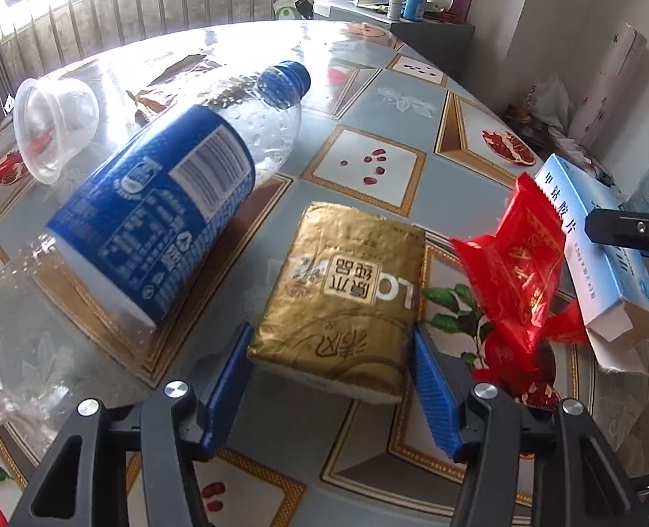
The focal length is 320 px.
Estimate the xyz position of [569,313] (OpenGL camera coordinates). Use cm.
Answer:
(13.3, -2.8, -13.2)

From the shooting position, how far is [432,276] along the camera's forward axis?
0.148 metres

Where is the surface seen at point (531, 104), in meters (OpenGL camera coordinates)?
(0.922, 0.697, -1.043)

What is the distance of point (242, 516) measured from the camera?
8.4 centimetres

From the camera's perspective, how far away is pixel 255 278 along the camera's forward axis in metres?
0.141

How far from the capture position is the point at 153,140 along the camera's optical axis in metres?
0.097

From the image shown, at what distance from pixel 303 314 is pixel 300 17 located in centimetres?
202.0

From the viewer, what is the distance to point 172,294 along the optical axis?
107 millimetres

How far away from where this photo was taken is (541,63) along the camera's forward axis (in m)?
0.929

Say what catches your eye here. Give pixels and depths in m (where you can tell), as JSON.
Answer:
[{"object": "gold tissue pack", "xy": [344, 298], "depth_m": 0.107}, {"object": "round worktop", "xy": [367, 109], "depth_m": 0.229}, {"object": "crumpled red wrapper", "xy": [520, 267], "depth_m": 0.135}, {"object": "blue-labelled plastic bottle", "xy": [158, 216], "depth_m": 0.095}, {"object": "clear plastic cup", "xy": [53, 129]}]

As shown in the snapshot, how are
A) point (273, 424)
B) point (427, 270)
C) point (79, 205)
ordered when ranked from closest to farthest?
point (79, 205)
point (273, 424)
point (427, 270)

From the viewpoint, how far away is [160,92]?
21.4 centimetres

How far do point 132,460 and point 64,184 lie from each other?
7.48 inches

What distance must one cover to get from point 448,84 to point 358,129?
163mm

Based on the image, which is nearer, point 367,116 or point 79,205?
point 79,205

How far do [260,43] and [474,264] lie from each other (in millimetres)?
352

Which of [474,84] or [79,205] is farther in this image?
[474,84]

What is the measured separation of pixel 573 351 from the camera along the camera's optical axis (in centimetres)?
12.7
